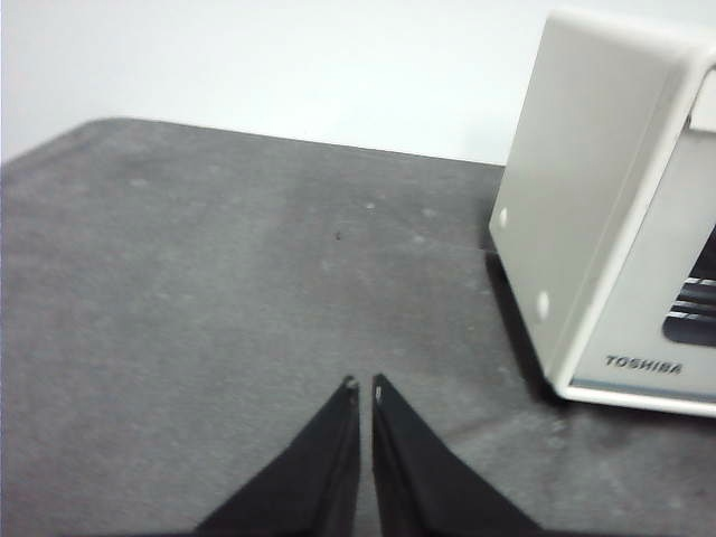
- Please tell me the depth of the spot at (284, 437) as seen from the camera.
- 25.9 cm
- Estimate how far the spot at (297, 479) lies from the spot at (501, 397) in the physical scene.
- 25.0 cm
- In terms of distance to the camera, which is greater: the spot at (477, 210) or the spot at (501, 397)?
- The spot at (477, 210)
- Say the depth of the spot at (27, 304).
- 32.0 cm
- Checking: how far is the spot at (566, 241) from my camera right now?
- 28.1 cm
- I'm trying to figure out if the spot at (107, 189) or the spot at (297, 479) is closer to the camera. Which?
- The spot at (297, 479)
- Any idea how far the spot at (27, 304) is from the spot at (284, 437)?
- 19.3 cm
